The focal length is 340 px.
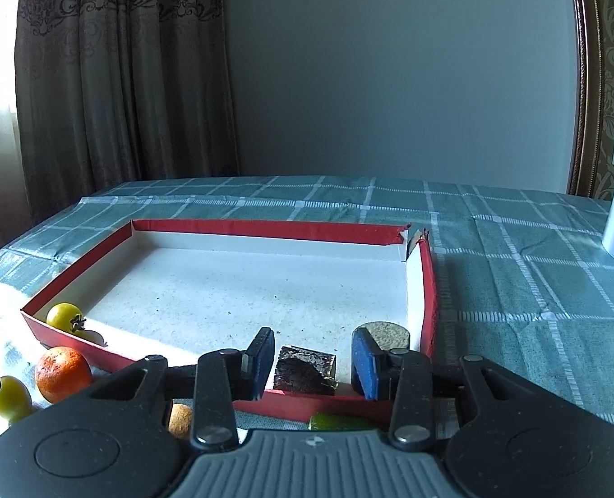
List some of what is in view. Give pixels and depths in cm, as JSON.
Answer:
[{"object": "dark rough-skinned chunk", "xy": [305, 372], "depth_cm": 16.0}, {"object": "yellow-green tomato", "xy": [64, 316], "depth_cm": 20.8}, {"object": "red tray", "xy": [273, 228], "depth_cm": 32.7}]

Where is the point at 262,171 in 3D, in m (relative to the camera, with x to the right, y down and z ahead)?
(-0.177, -0.308, 1.320)

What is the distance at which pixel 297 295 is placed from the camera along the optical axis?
27.2 cm

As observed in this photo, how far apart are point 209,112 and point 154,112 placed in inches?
11.89

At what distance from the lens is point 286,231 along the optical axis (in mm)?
324

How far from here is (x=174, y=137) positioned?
3.591 feet

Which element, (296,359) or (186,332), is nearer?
(296,359)

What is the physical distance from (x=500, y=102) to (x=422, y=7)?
0.376 meters

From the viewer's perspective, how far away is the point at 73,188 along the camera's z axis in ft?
2.664

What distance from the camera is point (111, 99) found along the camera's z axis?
773 millimetres

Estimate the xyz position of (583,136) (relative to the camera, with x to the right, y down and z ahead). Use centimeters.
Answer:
(70.8, -29.5, 61.1)

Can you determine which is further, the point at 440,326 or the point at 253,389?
the point at 440,326

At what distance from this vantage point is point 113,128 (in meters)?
0.804

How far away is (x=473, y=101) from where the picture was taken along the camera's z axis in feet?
2.776

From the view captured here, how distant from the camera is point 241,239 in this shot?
0.335 metres

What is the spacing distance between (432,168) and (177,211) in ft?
2.703

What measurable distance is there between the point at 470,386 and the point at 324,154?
3.799ft
